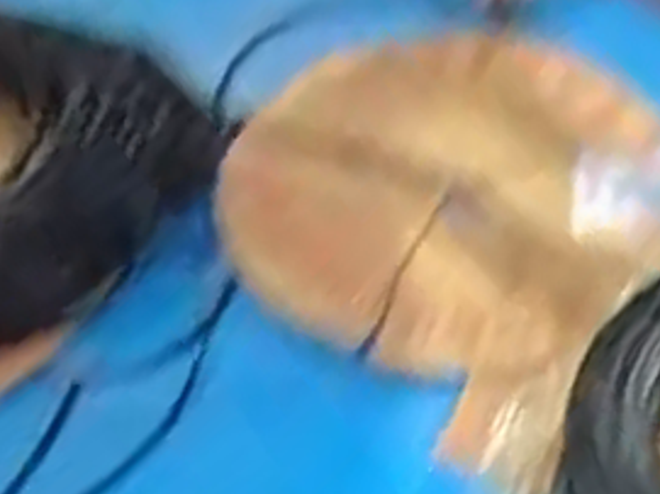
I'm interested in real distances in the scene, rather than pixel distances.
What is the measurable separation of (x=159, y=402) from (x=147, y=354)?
0.050 m

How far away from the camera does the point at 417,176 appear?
63.31 inches

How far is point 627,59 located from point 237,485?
673mm

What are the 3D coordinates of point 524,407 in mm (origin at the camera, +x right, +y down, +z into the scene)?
(174, 144, 1349)

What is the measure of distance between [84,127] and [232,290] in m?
0.231

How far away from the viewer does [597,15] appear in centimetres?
172.0

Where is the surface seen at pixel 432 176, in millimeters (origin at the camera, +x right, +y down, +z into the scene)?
(109, -75, 1611)

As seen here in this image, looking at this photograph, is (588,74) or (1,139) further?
(588,74)

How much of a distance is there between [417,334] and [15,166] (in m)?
0.442

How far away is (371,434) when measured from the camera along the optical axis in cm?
142.7

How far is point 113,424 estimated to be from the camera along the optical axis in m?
1.373

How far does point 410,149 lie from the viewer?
1.625 m

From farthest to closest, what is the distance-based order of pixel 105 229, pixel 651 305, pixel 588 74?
pixel 588 74, pixel 105 229, pixel 651 305

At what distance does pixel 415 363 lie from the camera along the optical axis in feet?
4.558

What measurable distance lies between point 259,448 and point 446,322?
21.3 centimetres

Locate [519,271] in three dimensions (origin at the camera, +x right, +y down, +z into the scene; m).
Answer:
(0.187, 0.024, 1.486)

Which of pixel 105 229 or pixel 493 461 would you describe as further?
pixel 105 229

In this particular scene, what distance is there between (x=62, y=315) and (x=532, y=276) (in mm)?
457

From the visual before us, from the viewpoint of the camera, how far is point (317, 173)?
5.212ft

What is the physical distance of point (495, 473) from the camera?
1.307 meters

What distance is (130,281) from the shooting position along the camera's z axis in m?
1.433

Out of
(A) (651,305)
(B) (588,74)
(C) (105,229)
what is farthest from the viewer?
(B) (588,74)
